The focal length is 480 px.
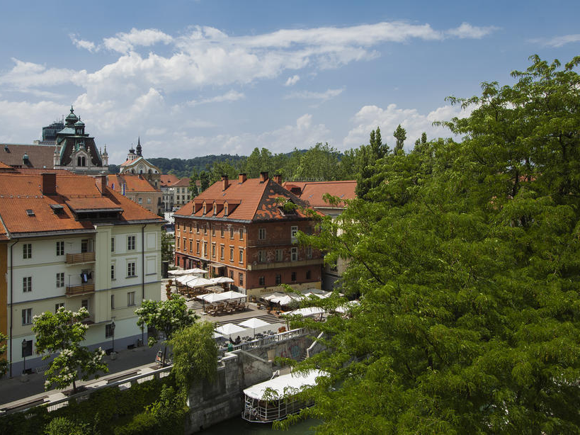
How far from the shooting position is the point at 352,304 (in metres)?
14.8

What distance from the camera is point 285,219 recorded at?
48936 mm

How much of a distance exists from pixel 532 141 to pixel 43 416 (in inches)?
897

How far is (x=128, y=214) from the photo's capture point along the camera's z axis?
35139 millimetres

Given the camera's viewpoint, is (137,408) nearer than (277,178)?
Yes

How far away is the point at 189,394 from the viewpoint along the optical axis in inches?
1056

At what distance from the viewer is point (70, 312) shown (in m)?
25.0

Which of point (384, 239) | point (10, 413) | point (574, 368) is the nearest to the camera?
point (574, 368)

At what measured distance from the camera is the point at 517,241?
13993 mm

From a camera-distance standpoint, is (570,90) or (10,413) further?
(10,413)

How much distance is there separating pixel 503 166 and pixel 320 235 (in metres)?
6.78

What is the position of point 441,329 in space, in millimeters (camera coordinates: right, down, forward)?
(3296, 2443, 10563)

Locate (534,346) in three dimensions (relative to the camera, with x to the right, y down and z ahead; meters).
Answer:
(5.26, 2.77, 10.46)

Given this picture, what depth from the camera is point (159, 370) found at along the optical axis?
26.9m

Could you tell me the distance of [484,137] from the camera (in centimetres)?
1664

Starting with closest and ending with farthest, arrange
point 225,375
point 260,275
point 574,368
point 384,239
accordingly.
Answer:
point 574,368 < point 384,239 < point 225,375 < point 260,275

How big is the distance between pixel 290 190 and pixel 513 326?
168ft

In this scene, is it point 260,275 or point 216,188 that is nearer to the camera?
point 260,275

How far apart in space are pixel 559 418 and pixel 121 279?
2889 centimetres

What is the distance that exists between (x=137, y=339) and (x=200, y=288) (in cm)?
1383

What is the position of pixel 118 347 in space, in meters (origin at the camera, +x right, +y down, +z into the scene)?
(-11.82, 8.96, 33.26)

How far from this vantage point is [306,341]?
3532 cm

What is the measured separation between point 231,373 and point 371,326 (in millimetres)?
18801
